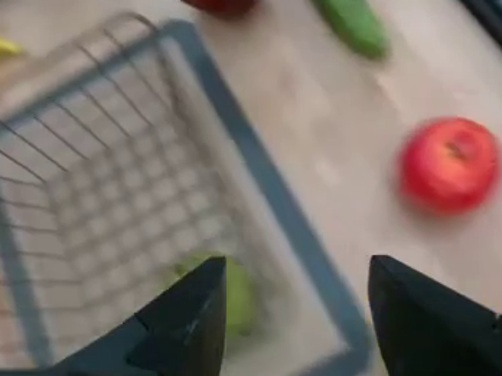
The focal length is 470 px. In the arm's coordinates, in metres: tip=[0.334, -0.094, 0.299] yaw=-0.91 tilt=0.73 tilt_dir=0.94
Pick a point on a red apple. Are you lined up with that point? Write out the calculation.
Red apple: pixel (449, 162)
Going straight down, the gripper lands at: (349, 333)
Gap right in the image ≈ 0.084 m
Gap up in the image ≈ 0.117 m
Image right, in the arm's axes = (cos(yaw), sin(yaw)) = (cos(-0.91), sin(-0.91)) = (0.614, -0.790)
Image up, in the arm's axes = (-sin(yaw), cos(yaw)) = (0.790, 0.614)
Move = gap right · image right + gap up · image up = 0.084 · (0.614, -0.790) + 0.117 · (0.790, 0.614) = (0.144, 0.005) m
Target = tip + move = (0.334, -0.094) + (0.144, 0.005) = (0.478, -0.089) m
Length of the move = √(0.144² + 0.005²) = 0.144 m
Lined up (within 0.02 m)? 0.144 ≥ 0.02, so no
